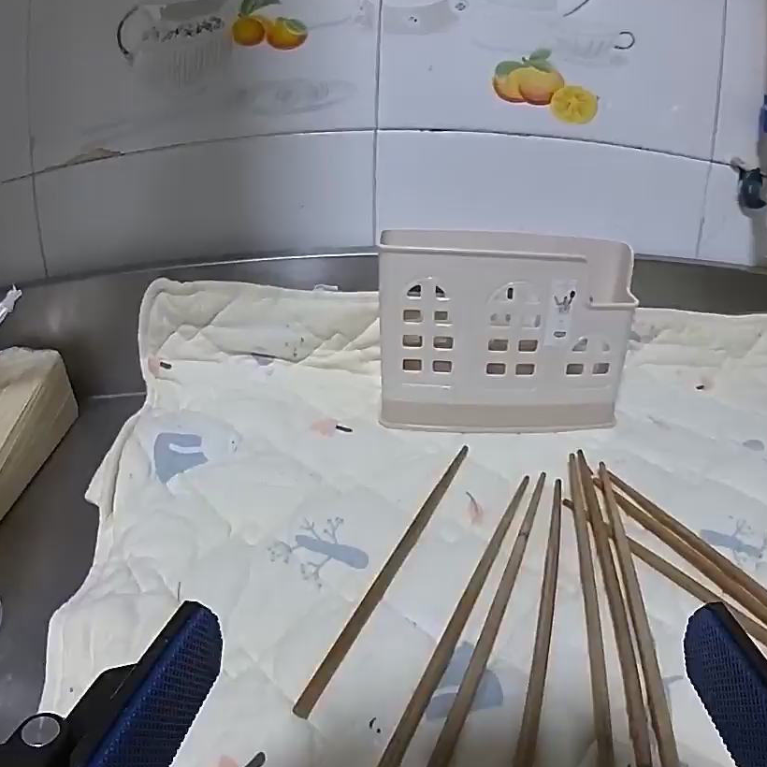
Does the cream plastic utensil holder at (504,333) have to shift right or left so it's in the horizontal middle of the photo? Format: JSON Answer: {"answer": "left"}
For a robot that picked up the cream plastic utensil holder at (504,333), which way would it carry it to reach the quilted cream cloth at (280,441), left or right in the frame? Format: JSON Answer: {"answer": "left"}
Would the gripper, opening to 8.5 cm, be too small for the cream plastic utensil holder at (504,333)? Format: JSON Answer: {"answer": true}
